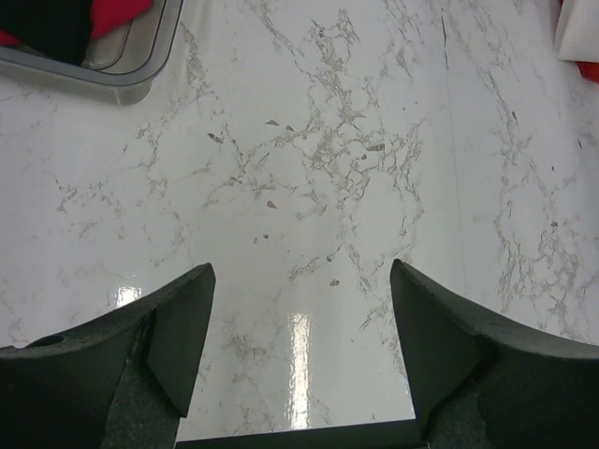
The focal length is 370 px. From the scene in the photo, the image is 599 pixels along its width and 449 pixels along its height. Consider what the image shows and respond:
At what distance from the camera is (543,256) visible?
0.48 m

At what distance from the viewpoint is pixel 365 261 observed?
1.309 ft

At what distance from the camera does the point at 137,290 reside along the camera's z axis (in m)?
0.32

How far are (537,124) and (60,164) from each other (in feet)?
1.97

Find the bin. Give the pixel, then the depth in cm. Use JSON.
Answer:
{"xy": [112, 79], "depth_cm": 26.8}

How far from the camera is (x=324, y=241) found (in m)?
0.39

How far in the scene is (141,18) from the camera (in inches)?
14.58

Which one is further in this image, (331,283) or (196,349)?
(331,283)

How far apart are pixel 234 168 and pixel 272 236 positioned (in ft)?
0.26

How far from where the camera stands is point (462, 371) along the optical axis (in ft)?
0.27

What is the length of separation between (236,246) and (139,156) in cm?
12.5

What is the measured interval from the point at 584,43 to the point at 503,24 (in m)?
0.14

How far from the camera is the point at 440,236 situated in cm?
43.6

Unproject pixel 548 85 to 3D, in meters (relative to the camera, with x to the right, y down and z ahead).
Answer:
(0.374, -0.215, 0.554)

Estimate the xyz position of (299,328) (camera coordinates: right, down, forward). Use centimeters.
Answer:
(-0.6, 10.2, 36.2)

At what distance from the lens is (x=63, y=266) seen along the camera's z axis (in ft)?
1.02

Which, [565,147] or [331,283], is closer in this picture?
[331,283]

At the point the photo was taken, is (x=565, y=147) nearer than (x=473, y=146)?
No
